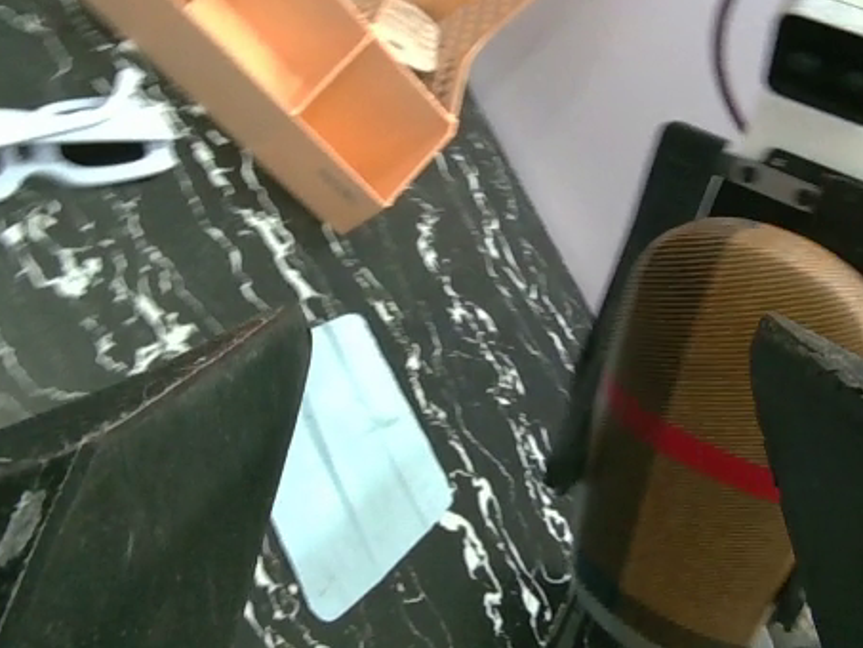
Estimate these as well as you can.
Prompt: Sideways move to line up with the light blue cloth near x=362, y=490, please. I need it in cm.
Response: 9.2 left

Prompt: What's the camera depth reading for the light blue cloth near x=362, y=490, in cm?
Response: 41.0

